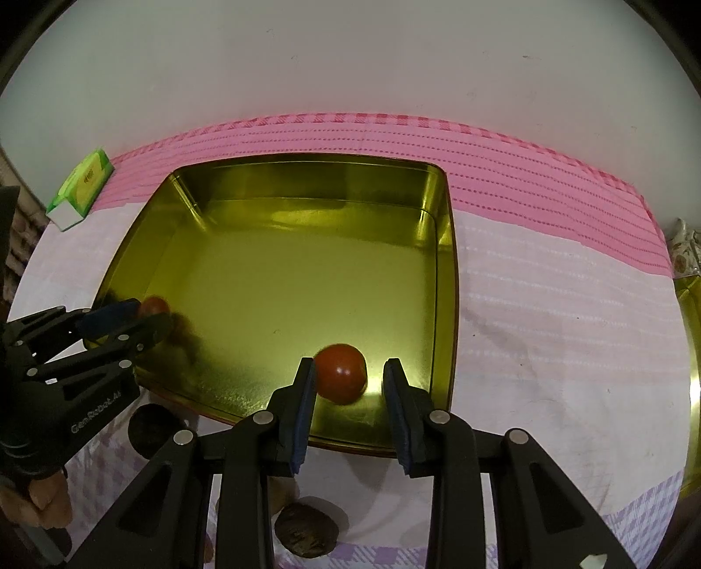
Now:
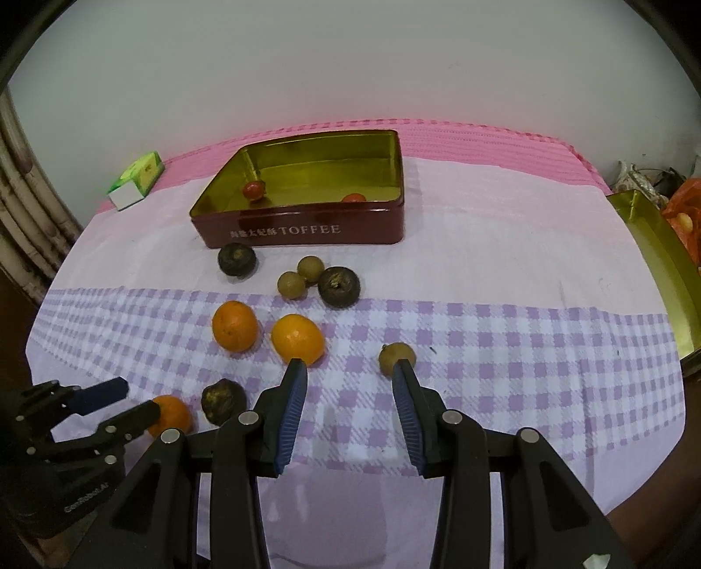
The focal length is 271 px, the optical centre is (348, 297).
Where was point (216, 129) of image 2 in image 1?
[172, 118]
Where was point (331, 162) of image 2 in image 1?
[318, 202]
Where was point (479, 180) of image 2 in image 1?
[557, 276]
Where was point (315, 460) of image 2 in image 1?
out of view
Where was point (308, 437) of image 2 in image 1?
out of view
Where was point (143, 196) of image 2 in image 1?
[82, 216]
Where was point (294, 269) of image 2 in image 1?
hidden
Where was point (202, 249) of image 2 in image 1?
hidden
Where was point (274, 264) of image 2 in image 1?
hidden
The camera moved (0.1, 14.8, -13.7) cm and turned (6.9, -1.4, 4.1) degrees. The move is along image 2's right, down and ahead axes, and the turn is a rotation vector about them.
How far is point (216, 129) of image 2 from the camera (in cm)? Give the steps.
In image 1: (172, 118)
Lens distortion: too large to triangulate
Depth by eye ~ 47.2 cm
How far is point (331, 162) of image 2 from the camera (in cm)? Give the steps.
In image 1: (318, 202)
Lens distortion: too large to triangulate
Depth by eye ~ 36.4 cm
